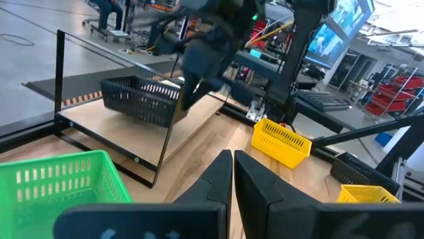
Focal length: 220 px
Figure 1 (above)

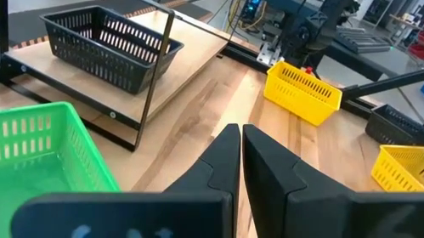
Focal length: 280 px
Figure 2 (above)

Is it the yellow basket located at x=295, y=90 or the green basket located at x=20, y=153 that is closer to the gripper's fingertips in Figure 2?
The green basket.
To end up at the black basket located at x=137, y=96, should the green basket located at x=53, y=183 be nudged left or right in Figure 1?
Right.
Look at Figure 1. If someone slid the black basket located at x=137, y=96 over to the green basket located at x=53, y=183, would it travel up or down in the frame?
Down.
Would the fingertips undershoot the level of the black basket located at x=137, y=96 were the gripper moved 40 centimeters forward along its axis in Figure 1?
No.
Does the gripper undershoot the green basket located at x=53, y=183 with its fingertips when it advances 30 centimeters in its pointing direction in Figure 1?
No.
